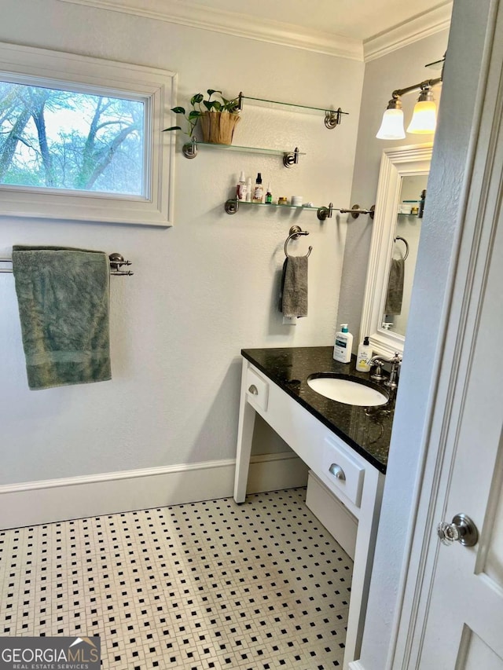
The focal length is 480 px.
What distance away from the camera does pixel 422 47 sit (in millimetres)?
1841

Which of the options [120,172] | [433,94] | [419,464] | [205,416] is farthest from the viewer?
[205,416]

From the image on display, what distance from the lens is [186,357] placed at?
7.45 feet

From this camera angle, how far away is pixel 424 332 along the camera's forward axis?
108 cm

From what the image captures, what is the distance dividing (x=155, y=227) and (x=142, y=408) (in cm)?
84

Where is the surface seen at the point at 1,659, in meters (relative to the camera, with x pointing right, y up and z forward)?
(-0.79, -1.02, 1.51)

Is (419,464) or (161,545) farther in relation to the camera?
(161,545)

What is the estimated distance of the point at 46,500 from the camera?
2.20m

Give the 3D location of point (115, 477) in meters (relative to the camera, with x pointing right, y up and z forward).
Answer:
(-0.64, -0.68, 2.28)

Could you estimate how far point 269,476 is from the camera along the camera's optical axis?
257cm

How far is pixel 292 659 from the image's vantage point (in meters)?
1.61

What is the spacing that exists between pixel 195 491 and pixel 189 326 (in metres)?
0.87

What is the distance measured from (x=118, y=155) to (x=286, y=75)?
815 mm

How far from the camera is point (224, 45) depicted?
1.99 meters

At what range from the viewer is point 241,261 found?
2.24 meters

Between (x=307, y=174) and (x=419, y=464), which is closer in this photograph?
(x=419, y=464)

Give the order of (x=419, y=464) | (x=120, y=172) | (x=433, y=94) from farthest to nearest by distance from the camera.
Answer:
(x=120, y=172), (x=433, y=94), (x=419, y=464)

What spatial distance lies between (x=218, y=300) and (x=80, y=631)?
1.40m

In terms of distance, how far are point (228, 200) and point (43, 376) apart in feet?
3.57

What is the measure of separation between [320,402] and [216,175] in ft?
3.61

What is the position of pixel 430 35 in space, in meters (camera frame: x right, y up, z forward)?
(0.67, 1.12, 1.80)

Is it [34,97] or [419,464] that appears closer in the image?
[419,464]

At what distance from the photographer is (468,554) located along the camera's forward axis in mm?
941
